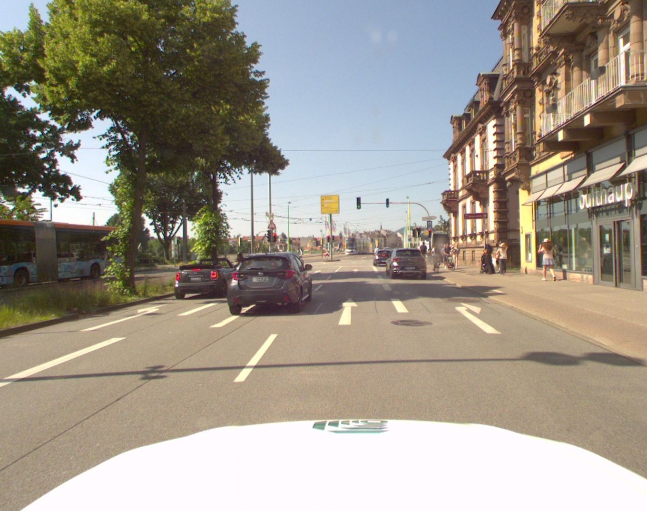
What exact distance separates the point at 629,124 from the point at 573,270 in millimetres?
5943

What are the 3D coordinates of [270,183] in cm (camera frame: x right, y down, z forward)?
(-720, -988, 6450)

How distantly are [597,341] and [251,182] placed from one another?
29690 mm

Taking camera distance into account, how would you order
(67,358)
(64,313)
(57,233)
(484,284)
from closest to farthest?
1. (67,358)
2. (64,313)
3. (484,284)
4. (57,233)

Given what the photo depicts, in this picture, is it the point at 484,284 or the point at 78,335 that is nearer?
the point at 78,335

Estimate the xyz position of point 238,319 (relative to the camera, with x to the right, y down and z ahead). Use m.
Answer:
(-1.84, 1.39, 10.26)

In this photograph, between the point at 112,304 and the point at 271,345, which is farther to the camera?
the point at 112,304

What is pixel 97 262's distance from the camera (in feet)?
96.1

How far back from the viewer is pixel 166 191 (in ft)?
186

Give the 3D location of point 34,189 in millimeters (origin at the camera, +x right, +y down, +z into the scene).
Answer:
(-28584, -6482, 47099)

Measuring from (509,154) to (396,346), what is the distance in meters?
20.1

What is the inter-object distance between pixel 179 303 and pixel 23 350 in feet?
21.2

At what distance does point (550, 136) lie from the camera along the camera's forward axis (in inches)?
651

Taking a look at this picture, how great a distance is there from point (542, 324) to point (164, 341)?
7.09 m

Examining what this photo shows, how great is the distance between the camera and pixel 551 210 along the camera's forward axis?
1954 cm

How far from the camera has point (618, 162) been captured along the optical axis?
45.8 ft

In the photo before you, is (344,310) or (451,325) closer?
(451,325)

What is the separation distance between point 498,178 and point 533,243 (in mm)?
6776

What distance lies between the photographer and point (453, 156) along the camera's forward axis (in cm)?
3993

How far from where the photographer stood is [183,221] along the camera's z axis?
54.5m

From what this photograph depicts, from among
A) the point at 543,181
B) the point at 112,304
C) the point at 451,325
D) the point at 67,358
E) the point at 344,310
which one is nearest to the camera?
the point at 67,358

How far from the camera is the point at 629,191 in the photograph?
13.2 m

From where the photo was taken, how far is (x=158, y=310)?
41.7ft
